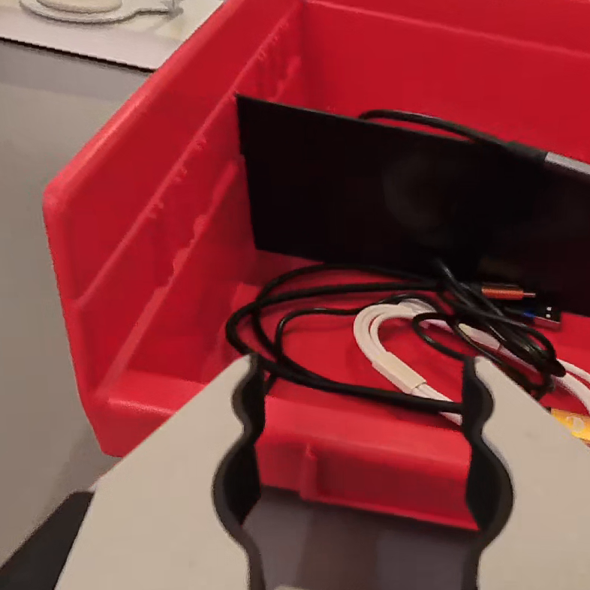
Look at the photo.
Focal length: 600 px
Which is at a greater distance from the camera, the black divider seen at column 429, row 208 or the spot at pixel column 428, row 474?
black divider seen at column 429, row 208
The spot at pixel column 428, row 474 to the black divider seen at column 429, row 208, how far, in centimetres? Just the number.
14.9
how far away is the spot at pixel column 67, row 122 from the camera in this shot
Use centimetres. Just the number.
41.6
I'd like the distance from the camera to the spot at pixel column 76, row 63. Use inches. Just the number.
19.2
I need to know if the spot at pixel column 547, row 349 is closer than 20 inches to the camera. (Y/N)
Y
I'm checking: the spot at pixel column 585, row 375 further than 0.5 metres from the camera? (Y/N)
N
